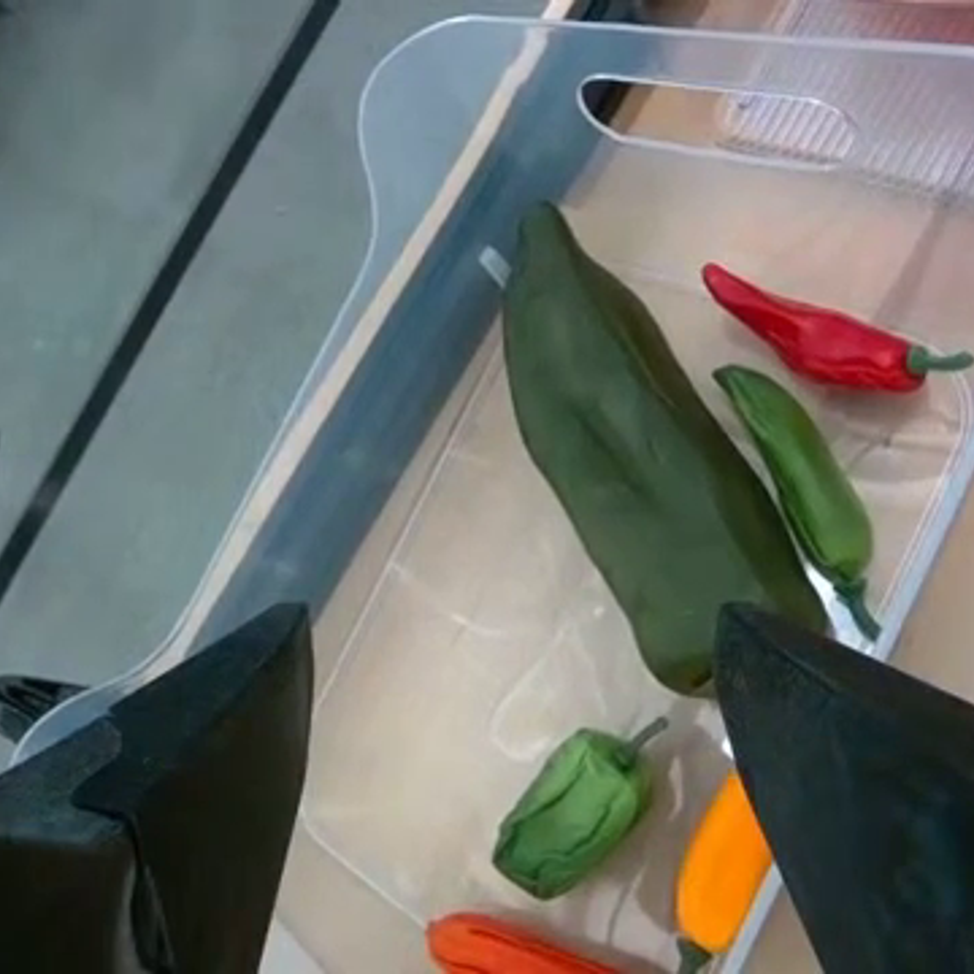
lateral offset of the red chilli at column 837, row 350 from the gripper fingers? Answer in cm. In the left-right direction, the red chilli at column 837, row 350 is displaced from the claw by 8.0 cm to the right.
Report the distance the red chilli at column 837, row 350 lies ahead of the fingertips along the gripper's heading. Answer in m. The remaining forward travel before the fingers are even with the red chilli at column 837, row 350 is 0.099 m.
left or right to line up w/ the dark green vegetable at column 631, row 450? The lateral correction needed for the dark green vegetable at column 631, row 450 is to the right.
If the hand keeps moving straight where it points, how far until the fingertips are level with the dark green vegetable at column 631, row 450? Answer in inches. The dark green vegetable at column 631, row 450 lies ahead of the gripper tips, along the gripper axis, by 3.3 in.
